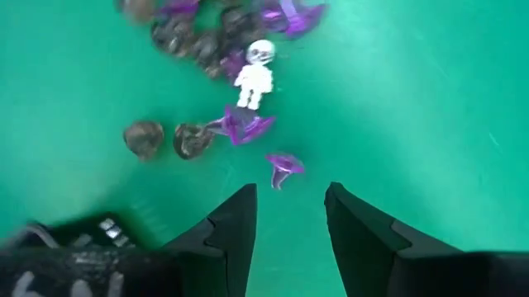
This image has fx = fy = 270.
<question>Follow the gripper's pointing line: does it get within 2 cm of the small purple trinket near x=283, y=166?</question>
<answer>yes</answer>
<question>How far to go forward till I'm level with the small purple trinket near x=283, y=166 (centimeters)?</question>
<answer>5 cm</answer>
